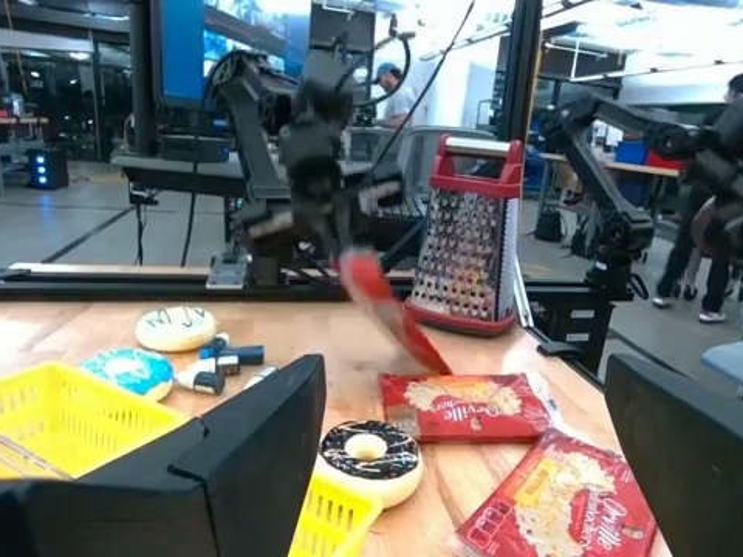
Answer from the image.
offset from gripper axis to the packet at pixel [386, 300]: left by 0.043 m, down by 0.128 m
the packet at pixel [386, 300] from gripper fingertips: 0.385 m
